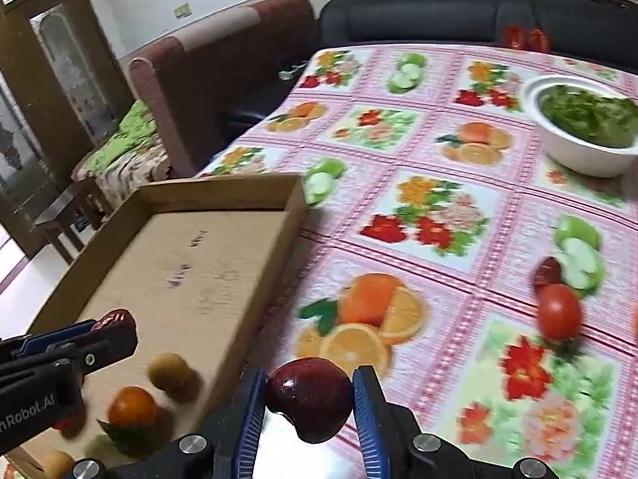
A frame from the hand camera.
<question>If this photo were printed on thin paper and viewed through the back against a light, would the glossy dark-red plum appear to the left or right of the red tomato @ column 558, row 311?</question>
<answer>right</answer>
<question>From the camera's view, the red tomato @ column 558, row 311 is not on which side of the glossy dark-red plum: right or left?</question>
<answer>left</answer>
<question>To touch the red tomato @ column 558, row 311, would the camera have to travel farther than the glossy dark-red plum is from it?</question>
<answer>yes</answer>
